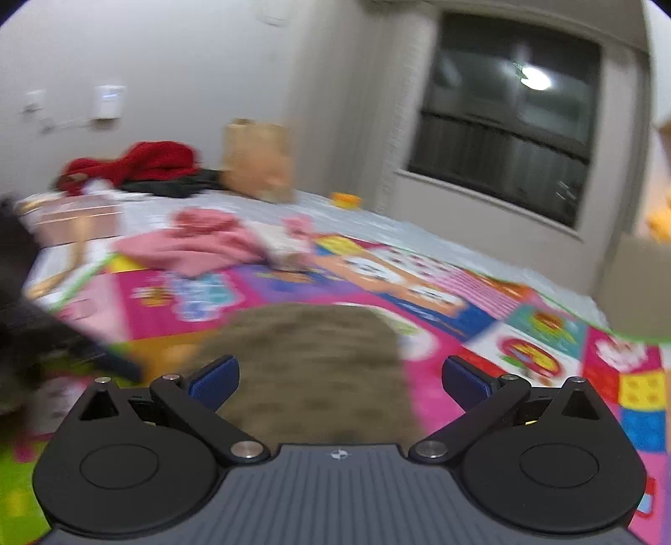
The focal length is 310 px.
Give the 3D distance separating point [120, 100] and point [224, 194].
Approx. 0.77 m.
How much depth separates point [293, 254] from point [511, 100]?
Approx. 1.23 m.
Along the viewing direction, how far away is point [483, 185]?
Approx. 2.07 m.
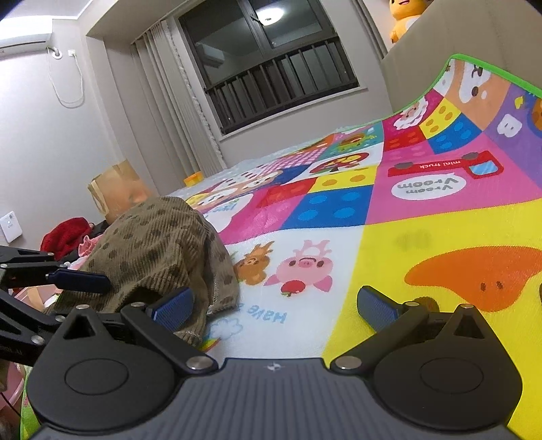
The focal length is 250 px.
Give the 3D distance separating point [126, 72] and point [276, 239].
Approx. 2.77 m.
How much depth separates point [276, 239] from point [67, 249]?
Approx. 0.74 m.
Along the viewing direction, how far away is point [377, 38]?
Approx. 1.49 m.
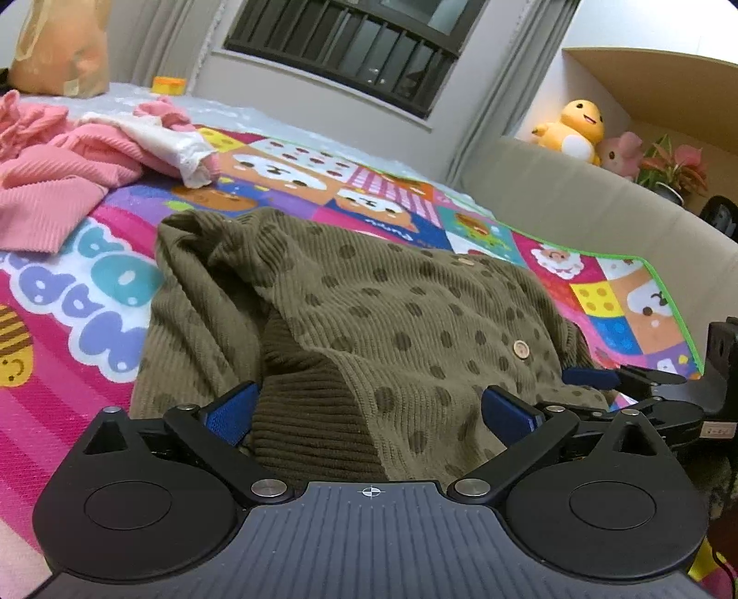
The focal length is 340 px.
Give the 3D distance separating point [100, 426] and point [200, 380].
Approx. 0.07 m.
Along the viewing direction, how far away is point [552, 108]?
Approx. 1.18 m.
